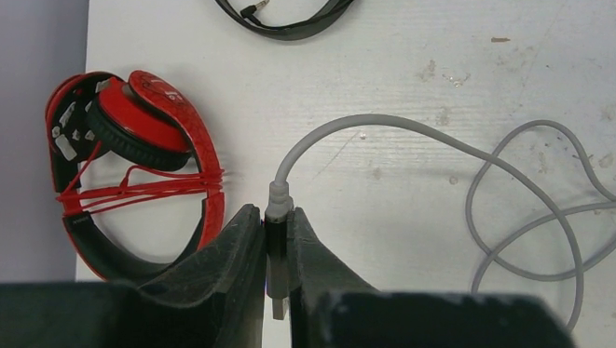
Question: How far does the camera sit from the spot at (x=17, y=266)? A rough figure will do. Tell me briefly.
Answer: Roughly 39 centimetres from the viewpoint.

Question: Can you tell how far the spot at (x=422, y=227) is from the camera? A rough figure will do. Tell me briefly.
Answer: It's 32 centimetres away.

Question: What's the range from the camera to the spot at (x=157, y=267)? A rough figure will do. Tell me briefly.
Answer: It's roughly 37 centimetres from the lens.

Question: Tell me how far into the scene the spot at (x=416, y=113) sits, measured from the camera. A rough figure will do. Tell me briefly.
Answer: 32 centimetres, roughly.

Question: Ranking the spot at (x=347, y=235) and the spot at (x=83, y=16) by distance from the camera, which comes out farther? Tell me briefly.
Answer: It's the spot at (x=83, y=16).

Question: From the spot at (x=391, y=340), how far is the spot at (x=83, y=16)? A rough figure will do. Tell me briefly.
Answer: Close to 51 centimetres.

Question: What depth would a depth sensor at the camera report for the spot at (x=391, y=340)? A rough figure will do. Tell me briefly.
Answer: It's about 3 centimetres away.

